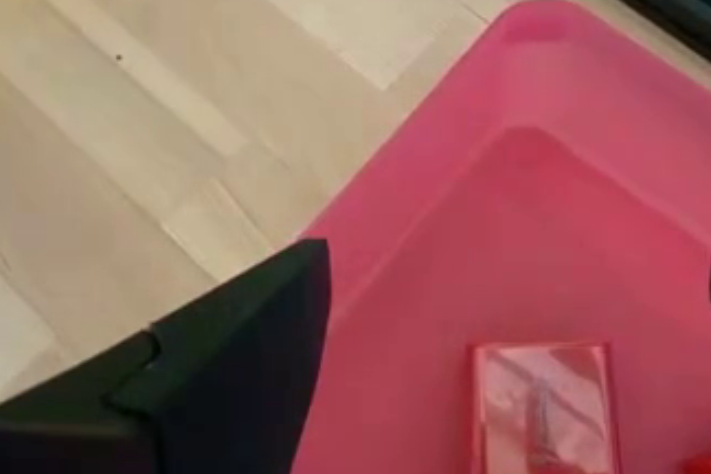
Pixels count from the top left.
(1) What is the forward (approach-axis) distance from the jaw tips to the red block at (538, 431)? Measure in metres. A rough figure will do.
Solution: 0.07
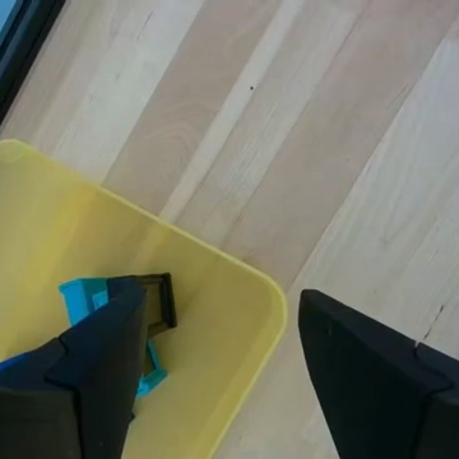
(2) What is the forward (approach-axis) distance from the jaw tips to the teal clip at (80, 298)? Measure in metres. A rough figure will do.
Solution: 0.12
